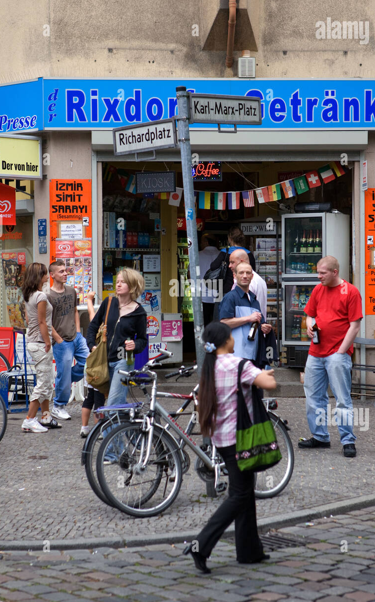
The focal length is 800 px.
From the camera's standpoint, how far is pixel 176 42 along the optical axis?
1184 cm

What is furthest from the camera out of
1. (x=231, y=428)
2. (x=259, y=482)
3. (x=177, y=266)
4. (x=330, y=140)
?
(x=177, y=266)

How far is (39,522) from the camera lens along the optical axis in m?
6.02

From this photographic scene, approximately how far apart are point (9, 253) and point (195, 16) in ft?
15.4

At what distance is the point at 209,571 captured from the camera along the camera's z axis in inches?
193

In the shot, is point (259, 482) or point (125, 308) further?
point (125, 308)

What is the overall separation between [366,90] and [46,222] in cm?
508

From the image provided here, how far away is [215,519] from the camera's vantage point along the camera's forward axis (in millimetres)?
4895

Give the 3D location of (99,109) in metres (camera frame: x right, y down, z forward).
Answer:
(-1.26, -2.77, 11.68)

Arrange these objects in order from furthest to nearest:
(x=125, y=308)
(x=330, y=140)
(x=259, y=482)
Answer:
(x=330, y=140)
(x=125, y=308)
(x=259, y=482)

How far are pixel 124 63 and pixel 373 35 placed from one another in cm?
369

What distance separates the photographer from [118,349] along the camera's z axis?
7.90 meters

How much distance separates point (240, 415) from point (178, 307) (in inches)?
352

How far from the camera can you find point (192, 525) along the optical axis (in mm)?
5873

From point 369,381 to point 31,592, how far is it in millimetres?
8184

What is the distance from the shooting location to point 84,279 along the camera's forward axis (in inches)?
467

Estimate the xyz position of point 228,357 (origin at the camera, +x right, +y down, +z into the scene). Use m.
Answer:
(0.26, 0.36, 5.07)

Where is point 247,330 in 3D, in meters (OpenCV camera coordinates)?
(0.58, 0.29, 7.78)

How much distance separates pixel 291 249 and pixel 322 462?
17.6ft

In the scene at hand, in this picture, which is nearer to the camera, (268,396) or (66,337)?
(66,337)

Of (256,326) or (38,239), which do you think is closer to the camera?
(256,326)

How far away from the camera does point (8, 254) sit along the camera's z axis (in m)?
13.1

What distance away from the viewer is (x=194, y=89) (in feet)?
38.7
